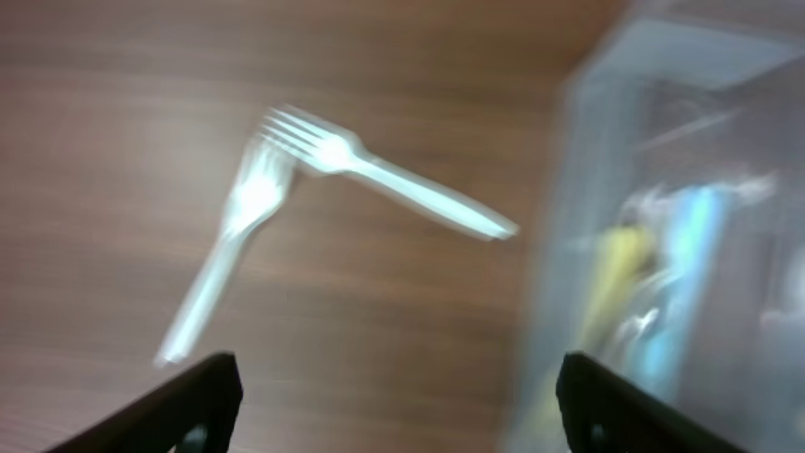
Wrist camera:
For the fingertips to be even with the long fork at (227,257), the arm must advance 17.8 centimetres.
The gap between the jaw tips and the angled fork at (391,183) is about 20.4 centimetres.
Relative to my fingers, the long fork at (227,257) is on my left.
